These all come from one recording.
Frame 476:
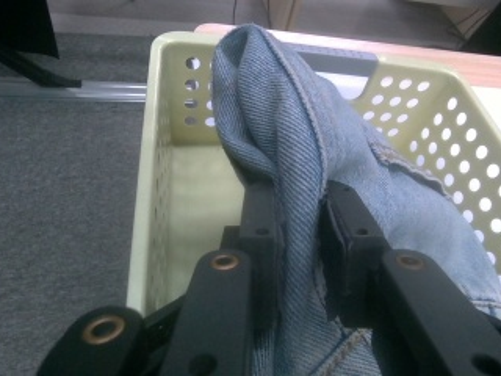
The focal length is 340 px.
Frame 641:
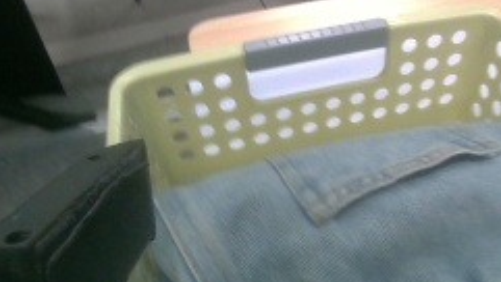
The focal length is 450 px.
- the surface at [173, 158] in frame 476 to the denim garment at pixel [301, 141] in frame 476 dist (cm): 17.1
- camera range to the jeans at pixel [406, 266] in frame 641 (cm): 16.9
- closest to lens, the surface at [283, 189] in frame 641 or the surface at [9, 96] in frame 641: surface at [283, 189] in frame 641
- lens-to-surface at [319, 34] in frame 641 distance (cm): 23.6
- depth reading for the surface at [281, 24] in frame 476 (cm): 149.7
